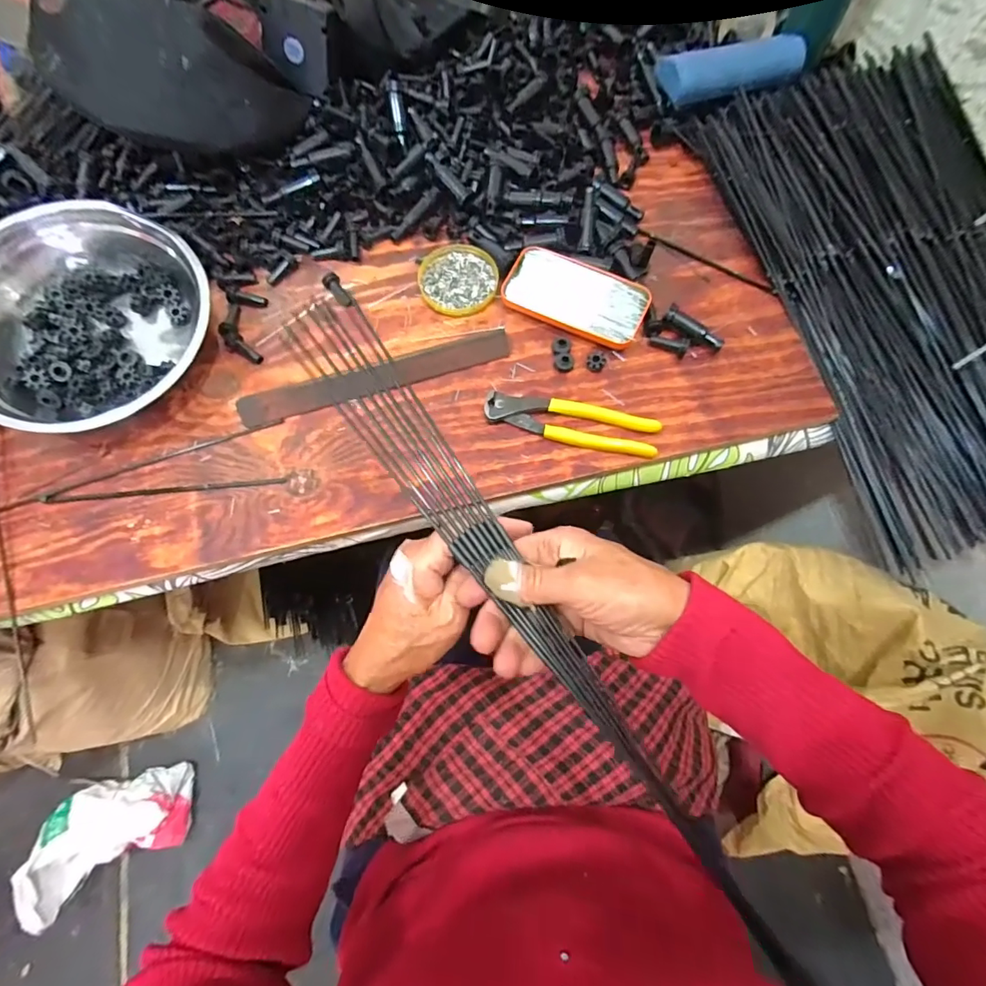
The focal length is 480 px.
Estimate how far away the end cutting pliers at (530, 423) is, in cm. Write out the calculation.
Opposite edges: (484, 414), (657, 449)
Real size across the view ≈ 17.0 cm
Size in pixels = √((657 - 484)² + (449 - 414)²) = 177 px
Distance = focal length × real size / size in pixels = 480 × 17.0 / 177 = 46.1 cm
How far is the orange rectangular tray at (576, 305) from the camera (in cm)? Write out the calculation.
Opposite edges: (509, 270), (643, 323)
Real size across the view ≈ 14.8 cm
Size in pixels = √((643 - 509)² + (323 - 270)²) = 144 px
Distance = focal length × real size / size in pixels = 480 × 14.8 / 144 = 49.3 cm
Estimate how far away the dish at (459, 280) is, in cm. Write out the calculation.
Opposite edges: (417, 280), (500, 280)
Real size across the view ≈ 8.9 cm
Size in pixels = 500 - 417 = 83 px
Distance = focal length × real size / size in pixels = 480 × 8.9 / 83 = 51.5 cm
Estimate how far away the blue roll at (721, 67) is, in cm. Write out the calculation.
Opposite edges: (656, 83), (806, 56)
Real size across the view ≈ 18.1 cm
Size in pixels = √((806 - 656)² + (83 - 56)²) = 152 px
Distance = focal length × real size / size in pixels = 480 × 18.1 / 152 = 57.2 cm
